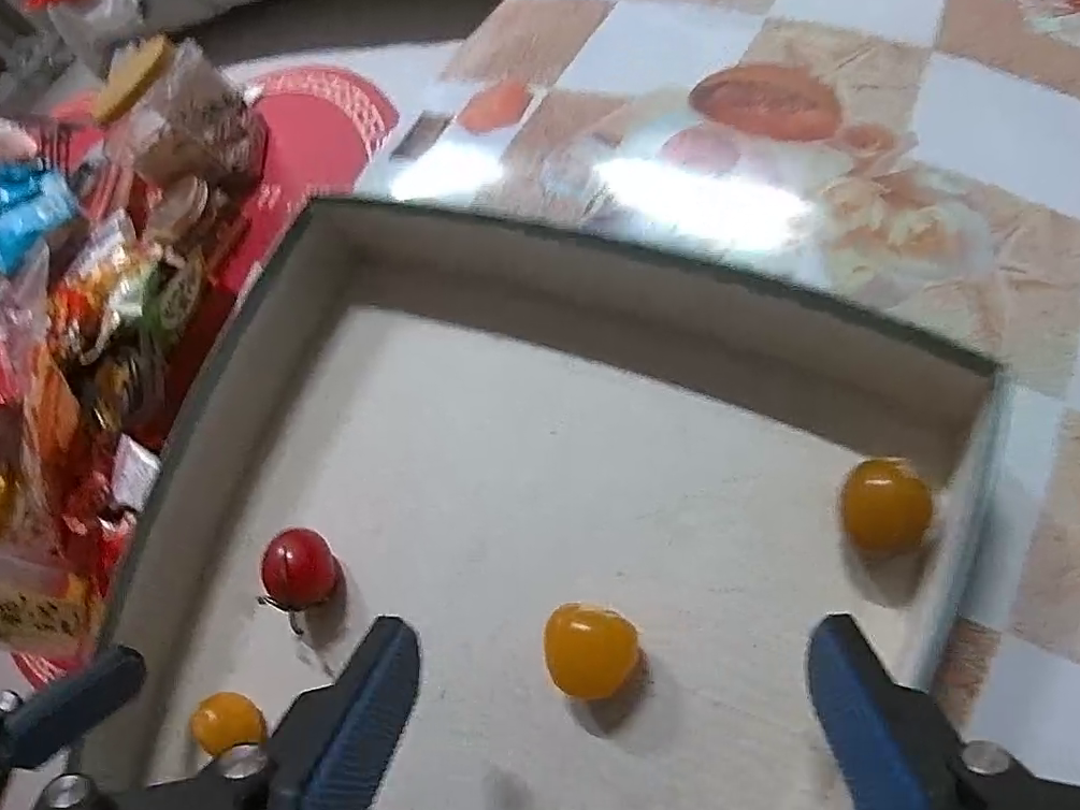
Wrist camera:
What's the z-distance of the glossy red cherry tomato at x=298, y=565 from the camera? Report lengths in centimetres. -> Approx. 16.2 centimetres
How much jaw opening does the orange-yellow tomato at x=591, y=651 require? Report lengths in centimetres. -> Approx. 2.2 centimetres
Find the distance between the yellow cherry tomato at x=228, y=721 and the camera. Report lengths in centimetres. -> Approx. 15.6 centimetres
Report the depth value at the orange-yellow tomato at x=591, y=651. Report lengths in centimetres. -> Approx. 14.0 centimetres
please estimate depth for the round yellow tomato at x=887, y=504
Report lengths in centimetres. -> Approx. 13.2 centimetres
